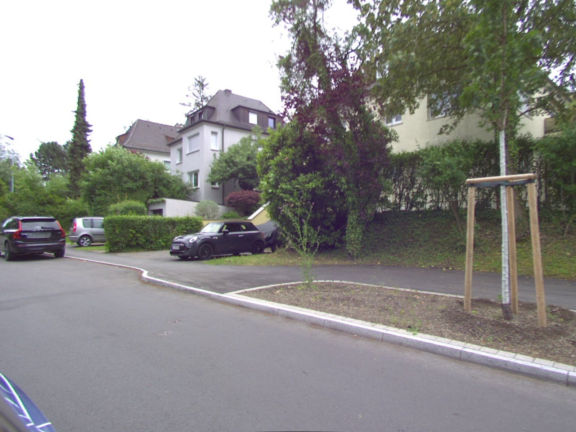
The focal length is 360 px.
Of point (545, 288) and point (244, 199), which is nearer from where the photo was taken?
point (545, 288)

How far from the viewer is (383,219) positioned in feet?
43.1

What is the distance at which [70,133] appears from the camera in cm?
4113

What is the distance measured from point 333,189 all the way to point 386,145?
448 cm

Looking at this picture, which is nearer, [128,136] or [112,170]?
[112,170]

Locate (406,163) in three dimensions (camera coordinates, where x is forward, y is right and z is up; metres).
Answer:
(12.87, 4.31, 1.85)

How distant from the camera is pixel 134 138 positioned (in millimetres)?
40863

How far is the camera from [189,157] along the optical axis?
1161 inches

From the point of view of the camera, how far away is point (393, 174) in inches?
549

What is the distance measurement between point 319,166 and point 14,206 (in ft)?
91.7

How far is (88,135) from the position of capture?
4237 cm

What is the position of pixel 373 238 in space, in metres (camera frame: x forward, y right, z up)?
(12.13, 2.92, -0.76)

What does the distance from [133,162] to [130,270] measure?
14324 millimetres

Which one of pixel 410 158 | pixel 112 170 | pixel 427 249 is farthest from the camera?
pixel 112 170

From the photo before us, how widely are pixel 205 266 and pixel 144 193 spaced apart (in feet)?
51.8

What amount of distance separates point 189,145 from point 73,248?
1289 cm

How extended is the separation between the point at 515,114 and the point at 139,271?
399 inches

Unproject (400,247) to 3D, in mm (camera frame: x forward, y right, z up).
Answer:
(11024, 3489, -960)

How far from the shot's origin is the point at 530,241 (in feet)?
29.7

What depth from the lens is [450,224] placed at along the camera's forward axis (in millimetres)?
11295

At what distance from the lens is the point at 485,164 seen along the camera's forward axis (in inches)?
449

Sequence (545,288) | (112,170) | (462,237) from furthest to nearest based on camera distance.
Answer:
(112,170)
(462,237)
(545,288)

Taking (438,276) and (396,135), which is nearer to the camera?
(438,276)
